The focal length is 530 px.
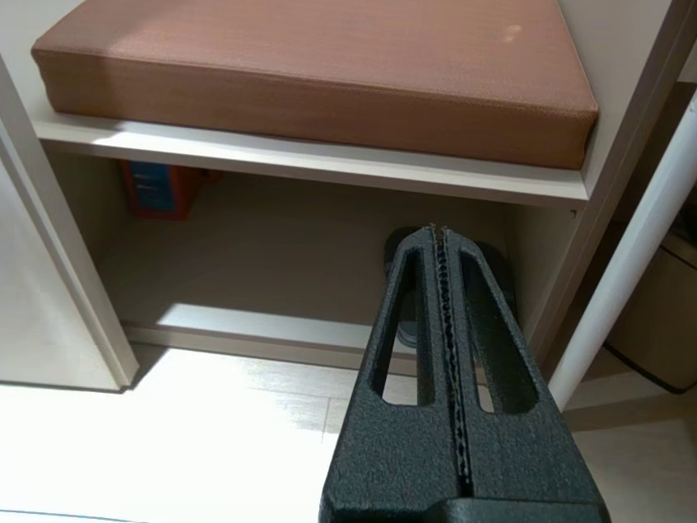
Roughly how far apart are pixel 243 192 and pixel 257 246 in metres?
0.170

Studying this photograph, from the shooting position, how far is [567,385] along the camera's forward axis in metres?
0.754

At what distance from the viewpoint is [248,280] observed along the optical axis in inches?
40.46

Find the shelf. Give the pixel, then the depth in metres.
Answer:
[300, 157], 0.680 metres

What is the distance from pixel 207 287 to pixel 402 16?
0.577 metres

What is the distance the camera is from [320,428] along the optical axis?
0.883 meters

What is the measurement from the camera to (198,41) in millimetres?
688

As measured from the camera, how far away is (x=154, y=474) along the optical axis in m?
0.825

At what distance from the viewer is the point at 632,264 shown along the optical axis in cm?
59.1

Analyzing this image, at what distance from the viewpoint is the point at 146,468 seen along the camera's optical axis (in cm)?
83.2

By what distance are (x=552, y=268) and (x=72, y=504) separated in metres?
0.769

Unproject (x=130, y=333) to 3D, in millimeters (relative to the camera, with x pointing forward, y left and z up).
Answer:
(967, 381, -127)

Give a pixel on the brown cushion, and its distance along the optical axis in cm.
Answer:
(317, 51), 68.1 cm

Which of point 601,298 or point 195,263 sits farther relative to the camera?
point 195,263

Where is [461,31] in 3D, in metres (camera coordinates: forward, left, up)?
(0.737, -0.157, 0.317)

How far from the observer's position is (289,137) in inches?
27.68

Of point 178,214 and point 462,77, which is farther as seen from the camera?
point 178,214

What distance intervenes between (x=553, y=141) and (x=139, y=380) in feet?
2.500

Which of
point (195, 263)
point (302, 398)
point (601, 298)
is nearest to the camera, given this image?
point (601, 298)
